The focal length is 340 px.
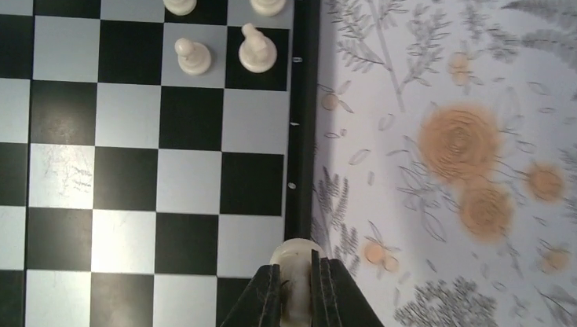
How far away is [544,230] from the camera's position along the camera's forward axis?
0.626 ft

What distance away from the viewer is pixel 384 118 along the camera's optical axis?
0.617 feet

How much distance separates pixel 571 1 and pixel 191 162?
23.1 centimetres

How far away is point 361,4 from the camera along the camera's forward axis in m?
0.186

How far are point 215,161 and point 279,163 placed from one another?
3.2 centimetres

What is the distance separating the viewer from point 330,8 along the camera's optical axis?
186mm

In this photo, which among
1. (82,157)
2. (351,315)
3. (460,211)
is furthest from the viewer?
(460,211)

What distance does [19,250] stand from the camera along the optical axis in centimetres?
17.0

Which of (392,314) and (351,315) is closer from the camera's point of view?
(351,315)

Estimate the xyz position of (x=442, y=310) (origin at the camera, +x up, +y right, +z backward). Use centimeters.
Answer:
(-8.4, 8.8, -19.1)

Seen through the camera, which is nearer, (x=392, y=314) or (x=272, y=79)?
(x=272, y=79)

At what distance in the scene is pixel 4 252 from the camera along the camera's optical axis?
6.69 inches

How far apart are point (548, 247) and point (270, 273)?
0.623ft

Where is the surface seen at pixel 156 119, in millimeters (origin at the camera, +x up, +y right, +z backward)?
(22, -66, -169)

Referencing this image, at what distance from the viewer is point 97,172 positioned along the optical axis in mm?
169

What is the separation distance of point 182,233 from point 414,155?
5.21 inches

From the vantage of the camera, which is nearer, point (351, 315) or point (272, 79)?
point (351, 315)

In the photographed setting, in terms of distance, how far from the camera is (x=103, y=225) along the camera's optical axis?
0.170m

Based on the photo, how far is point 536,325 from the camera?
0.630 feet

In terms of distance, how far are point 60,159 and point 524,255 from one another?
258 millimetres

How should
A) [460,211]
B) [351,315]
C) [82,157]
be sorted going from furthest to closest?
[460,211] > [82,157] > [351,315]

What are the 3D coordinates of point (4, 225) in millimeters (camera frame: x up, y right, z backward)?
(-31, -142, -170)

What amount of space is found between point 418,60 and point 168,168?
0.147 metres
